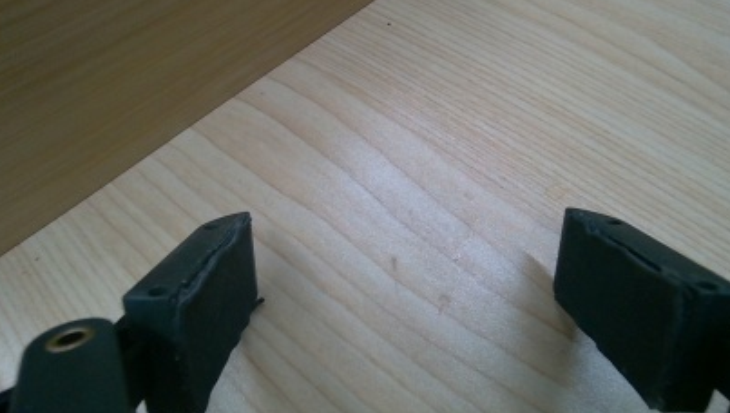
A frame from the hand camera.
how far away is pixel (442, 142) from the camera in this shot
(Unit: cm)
approximately 12.5cm

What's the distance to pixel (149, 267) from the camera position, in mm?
approximately 106mm

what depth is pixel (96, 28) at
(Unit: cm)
approximately 9.3cm

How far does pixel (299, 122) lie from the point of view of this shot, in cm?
approximately 13.0cm

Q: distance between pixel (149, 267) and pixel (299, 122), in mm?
approximately 62mm

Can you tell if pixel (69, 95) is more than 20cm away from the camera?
no

